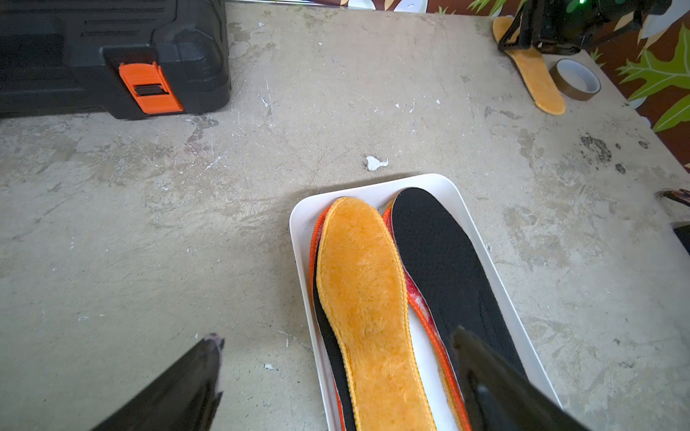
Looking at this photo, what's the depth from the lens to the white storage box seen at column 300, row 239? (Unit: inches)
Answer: Close to 10.0 inches.
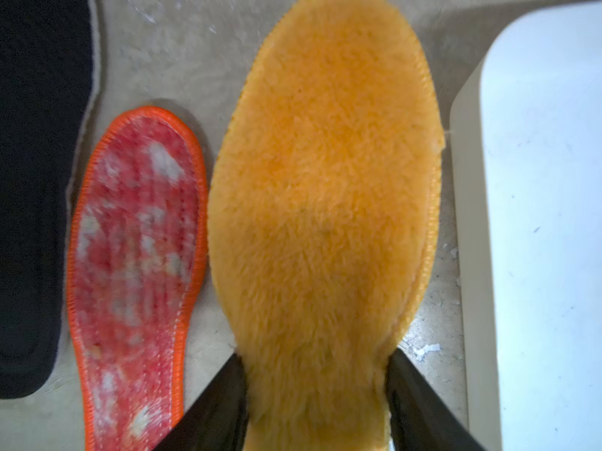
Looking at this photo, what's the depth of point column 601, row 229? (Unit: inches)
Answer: Close to 4.9 inches.
